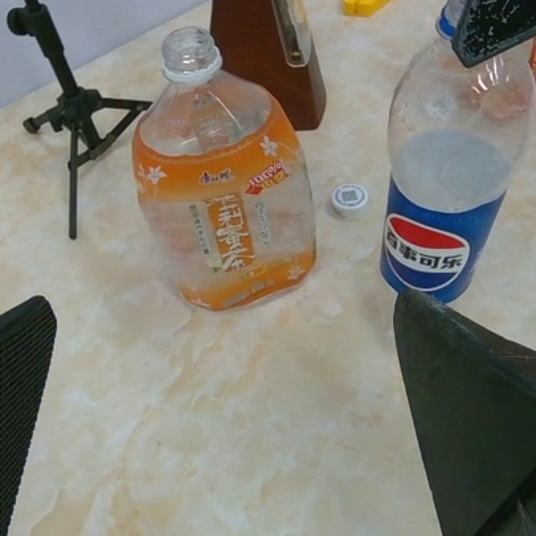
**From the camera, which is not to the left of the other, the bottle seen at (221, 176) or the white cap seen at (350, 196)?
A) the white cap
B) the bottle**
A) the white cap

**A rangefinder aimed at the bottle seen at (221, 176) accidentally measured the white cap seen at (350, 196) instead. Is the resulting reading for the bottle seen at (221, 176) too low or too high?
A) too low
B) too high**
B) too high

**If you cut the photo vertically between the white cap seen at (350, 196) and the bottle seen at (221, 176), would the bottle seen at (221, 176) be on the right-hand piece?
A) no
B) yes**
A) no

